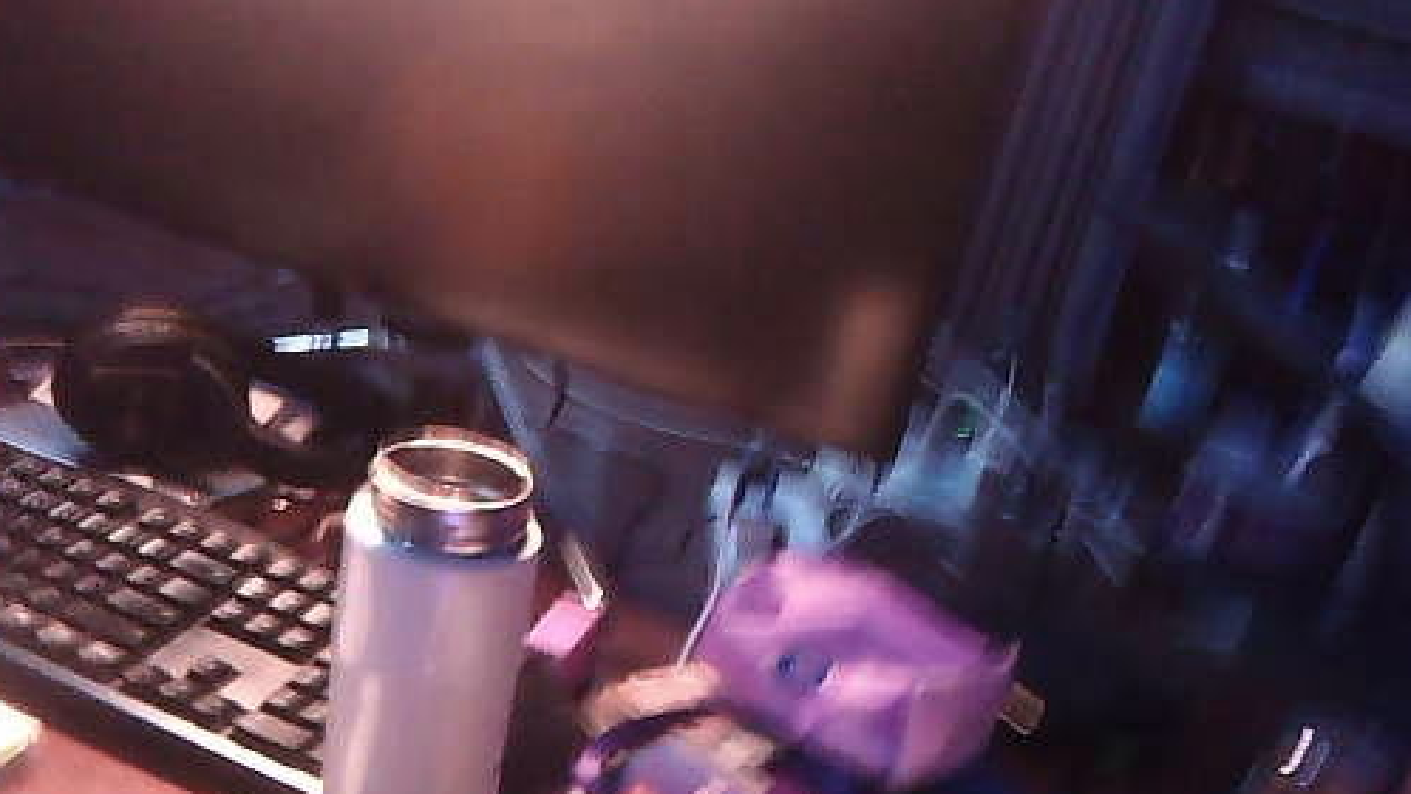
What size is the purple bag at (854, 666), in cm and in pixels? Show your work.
Physical size: about 15.0 cm
Edges: (718, 604), (989, 729)
Size in the image = sqrt((989 - 718)^2 + (729 - 604)^2) = 298 px
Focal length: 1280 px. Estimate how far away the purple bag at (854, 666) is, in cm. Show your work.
Distance = focal length * physical size / size in the image = 1280 * 15.0 / 298 = 64.4 cm
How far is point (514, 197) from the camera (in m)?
0.742
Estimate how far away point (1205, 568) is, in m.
1.012
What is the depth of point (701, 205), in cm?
70.1
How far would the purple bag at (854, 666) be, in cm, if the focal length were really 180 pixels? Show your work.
Distance = focal length * physical size / size in the image = 180 * 15.0 / 298 = 9.1 cm
